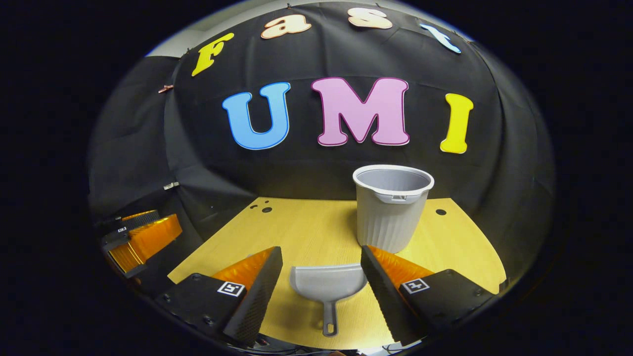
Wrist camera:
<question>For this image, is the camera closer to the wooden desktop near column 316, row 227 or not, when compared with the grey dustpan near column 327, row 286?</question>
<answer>no</answer>
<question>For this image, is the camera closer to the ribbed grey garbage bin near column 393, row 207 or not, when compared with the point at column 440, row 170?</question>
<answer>yes</answer>
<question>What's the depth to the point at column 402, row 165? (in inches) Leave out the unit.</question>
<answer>21.2</answer>
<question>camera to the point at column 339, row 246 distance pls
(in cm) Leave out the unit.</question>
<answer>44.8</answer>
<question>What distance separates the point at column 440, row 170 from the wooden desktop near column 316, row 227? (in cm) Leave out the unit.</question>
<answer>56.5</answer>
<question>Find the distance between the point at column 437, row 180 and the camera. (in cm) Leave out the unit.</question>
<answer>53.0</answer>
